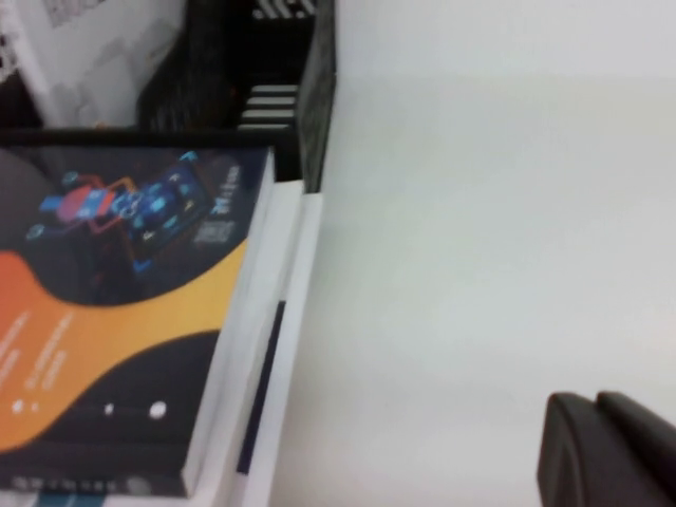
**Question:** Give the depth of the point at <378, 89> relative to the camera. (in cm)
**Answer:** Approximately 54.1 cm.

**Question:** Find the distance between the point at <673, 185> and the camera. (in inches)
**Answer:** About 17.0 in.

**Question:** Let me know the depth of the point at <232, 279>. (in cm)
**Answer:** Close to 24.0 cm.

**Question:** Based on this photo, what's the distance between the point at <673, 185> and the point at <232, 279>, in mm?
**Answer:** My estimate is 331 mm.

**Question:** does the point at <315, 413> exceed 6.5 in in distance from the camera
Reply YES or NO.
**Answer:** YES

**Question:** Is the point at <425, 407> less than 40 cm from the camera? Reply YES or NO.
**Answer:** YES

